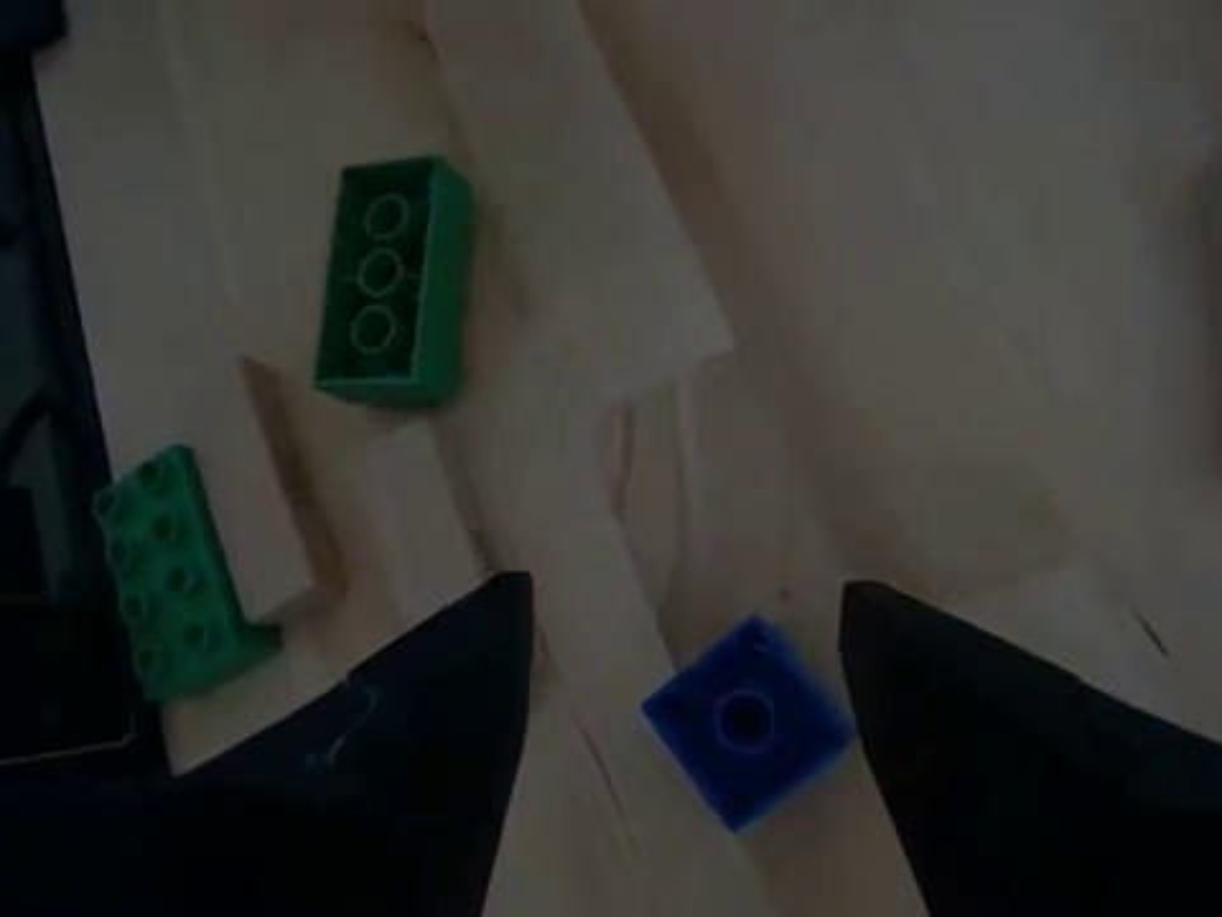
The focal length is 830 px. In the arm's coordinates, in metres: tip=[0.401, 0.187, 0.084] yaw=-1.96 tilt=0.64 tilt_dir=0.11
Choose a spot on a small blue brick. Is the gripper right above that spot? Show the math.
Small blue brick: pixel (754, 729)
Going straight down, the gripper lands at: (795, 613)
Gap right in the image ~ -0.006 m
Gap up in the image ~ -0.024 m
Image right, in the arm's axes = (cos(yaw), sin(yaw)) = (cos(-1.96), sin(-1.96)) = (-0.379, -0.925)
Image up, in the arm's axes = (-sin(yaw), cos(yaw)) = (0.925, -0.379)
Move = gap right * image right + gap up * image up = -0.006 * (-0.379, -0.925) + (-0.024) * (0.925, -0.379) = (-0.020, 0.015) m
Target = tip + move = (0.401, 0.187) + (-0.020, 0.015) = (0.381, 0.202) m
Distance to move = sqrt((-0.020)**2 + 0.015**2) = 0.025 m
Lined up (within 0.02 m)? 0.025 >= 0.02, so no
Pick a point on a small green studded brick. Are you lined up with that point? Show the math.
Small green studded brick: pixel (194, 640)
Going straight down, the gripper lands at: (795, 613)
Gap right in the image ~ -0.154 m
Gap up in the image ~ -0.007 m
Image right, in the arm's axes = (cos(yaw), sin(yaw)) = (cos(-1.96), sin(-1.96)) = (-0.379, -0.925)
Image up, in the arm's axes = (-sin(yaw), cos(yaw)) = (0.925, -0.379)
Move = gap right * image right + gap up * image up = -0.154 * (-0.379, -0.925) + (-0.007) * (0.925, -0.379) = (0.052, 0.145) m
Target = tip + move = (0.401, 0.187) + (0.052, 0.145) = (0.453, 0.332) m
Distance to move = sqrt(0.052**2 + 0.145**2) = 0.154 m
Lined up (within 0.02 m)? 0.154 >= 0.02, so no
